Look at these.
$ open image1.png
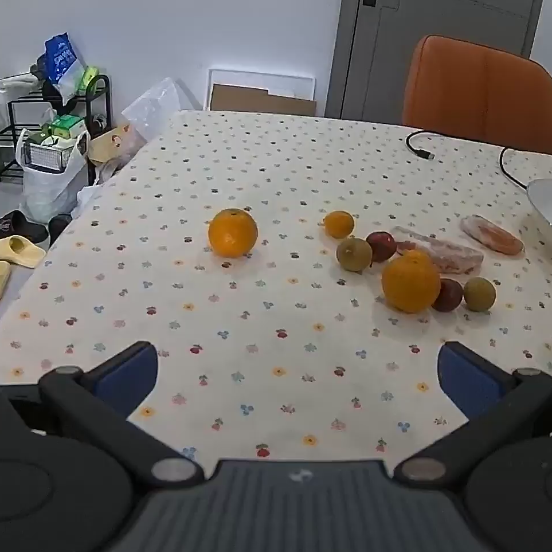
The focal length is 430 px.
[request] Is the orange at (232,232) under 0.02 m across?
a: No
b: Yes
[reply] a
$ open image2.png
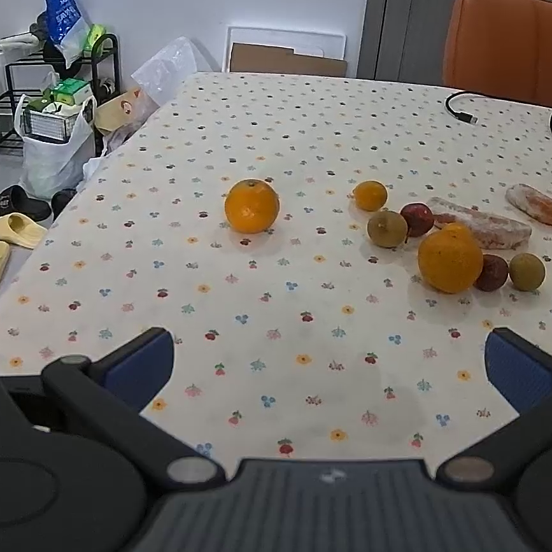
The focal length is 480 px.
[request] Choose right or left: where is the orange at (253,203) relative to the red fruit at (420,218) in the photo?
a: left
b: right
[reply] a
